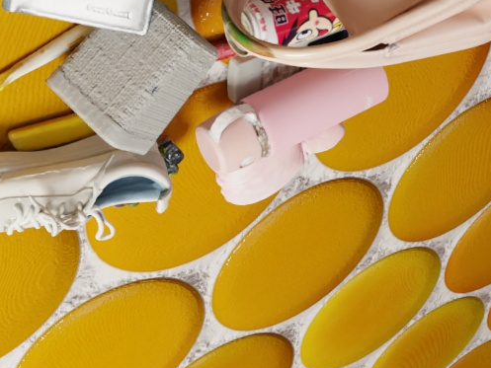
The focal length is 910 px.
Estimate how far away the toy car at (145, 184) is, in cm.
91.9
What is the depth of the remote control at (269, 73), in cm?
94.4
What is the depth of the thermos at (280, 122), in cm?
91.2
